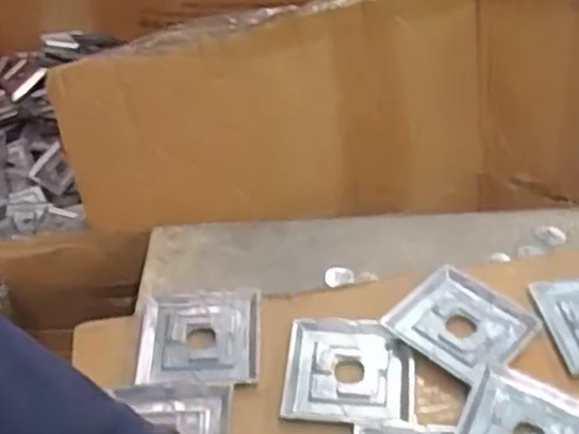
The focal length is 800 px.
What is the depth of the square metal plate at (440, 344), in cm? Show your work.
Edge pixels: (412, 290), (512, 359)
Physical size ≈ 9.2 cm
Size in the image = sqrt((512 - 412)^2 + (359 - 290)^2) = 121 px
Distance = focal length * physical size / size in the image = 800 * 9.2 / 121 = 60.8 cm
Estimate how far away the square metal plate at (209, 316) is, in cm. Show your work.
Edge pixels: (140, 336), (259, 336)
Physical size ≈ 9.1 cm
Size in the image = 259 - 140 = 119 px
Distance = focal length * physical size / size in the image = 800 * 9.1 / 119 = 61.2 cm
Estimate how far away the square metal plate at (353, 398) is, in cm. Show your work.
Edge pixels: (285, 370), (414, 370)
Physical size ≈ 9.3 cm
Size in the image = 414 - 285 = 129 px
Distance = focal length * physical size / size in the image = 800 * 9.3 / 129 = 57.7 cm
